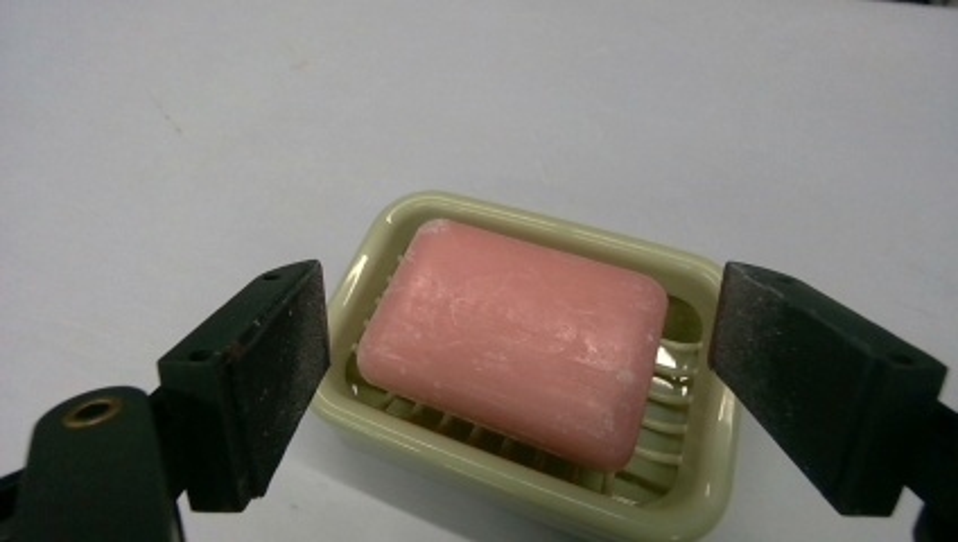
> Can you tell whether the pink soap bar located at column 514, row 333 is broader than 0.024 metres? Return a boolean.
True
